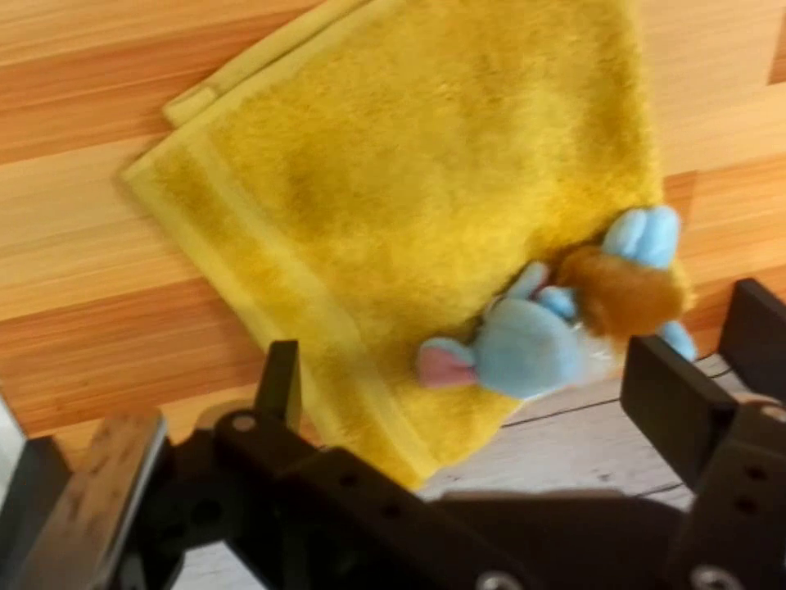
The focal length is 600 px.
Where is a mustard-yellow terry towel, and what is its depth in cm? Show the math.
Location: (412, 148)
Endpoints: (251, 331), (635, 36)
Apparent span = √((635 − 251)² + (331 − 36)²) = 484 px
Actual span ≈ 17.9 cm
Distance from the camera = focal length × actual span ÷ apparent span = 600 × 17.9 ÷ 484 = 22.2 cm
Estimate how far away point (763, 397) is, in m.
0.29
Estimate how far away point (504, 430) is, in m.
0.31
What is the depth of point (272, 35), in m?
0.20
